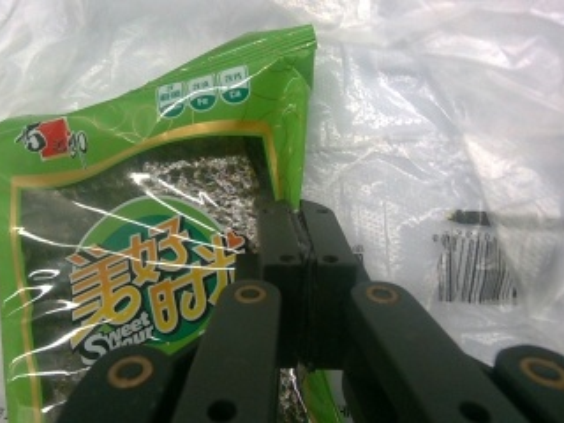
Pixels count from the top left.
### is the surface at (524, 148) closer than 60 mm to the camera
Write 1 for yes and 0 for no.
0

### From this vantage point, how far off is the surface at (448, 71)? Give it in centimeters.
Roughly 11.8 cm.

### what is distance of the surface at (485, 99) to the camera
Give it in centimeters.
Roughly 11.4 cm.

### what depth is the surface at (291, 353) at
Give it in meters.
Roughly 0.081 m.

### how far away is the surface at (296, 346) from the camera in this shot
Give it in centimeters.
Roughly 8.1 cm.

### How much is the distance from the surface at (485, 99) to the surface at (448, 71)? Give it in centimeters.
Roughly 1.4 cm.

